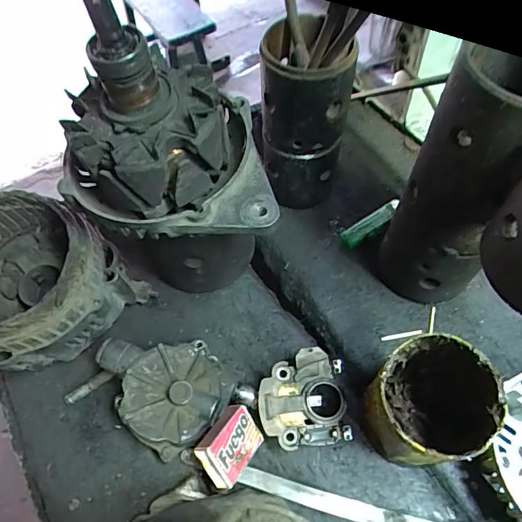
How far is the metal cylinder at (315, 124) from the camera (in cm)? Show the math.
Opposite edges: (309, 14), (309, 208)
Real span ≈ 18.6 cm
Apparent span = 208 - 14 = 194 px
Focal length ≈ 420 px
Depth = focal length × real span / apparent span = 420 × 18.6 / 194 = 40.3 cm
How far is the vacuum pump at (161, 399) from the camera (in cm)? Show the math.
Opposite edges: (96, 352), (213, 422)
Real span ≈ 11.8 cm
Apparent span = √((213 - 96)² + (422 - 352)²) = 136 px
Depth = focal length × real span / apparent span = 420 × 11.8 / 136 = 36.4 cm
